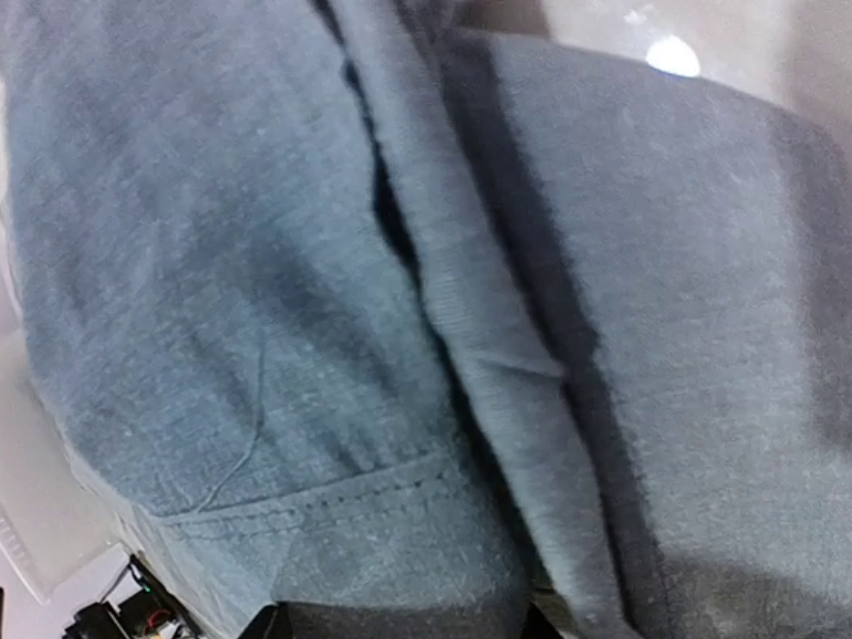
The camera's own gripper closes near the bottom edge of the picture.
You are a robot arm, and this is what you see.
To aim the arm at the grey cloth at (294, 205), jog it 0.01m to the left and 0.08m up.
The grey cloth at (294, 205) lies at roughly 0.07m from the camera.
